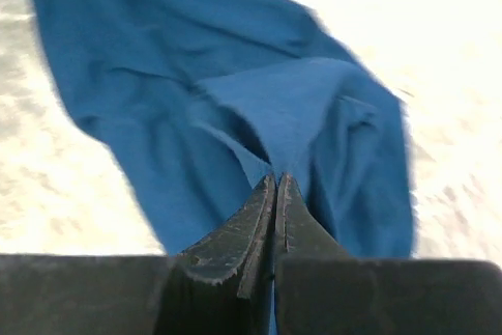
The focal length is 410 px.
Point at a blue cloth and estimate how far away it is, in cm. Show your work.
Position in the image: (212, 84)
Edges: (57, 86), (389, 92)
Span in the image = sqrt((389 - 57)**2 + (92 - 86)**2) = 332 px
Physical span ~ 27.2 cm
Distance = focal length * physical span / span in the image = 410 * 27.2 / 332 = 33.6 cm
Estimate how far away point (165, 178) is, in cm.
32.6
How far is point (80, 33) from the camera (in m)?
0.322
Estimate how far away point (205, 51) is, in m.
0.345
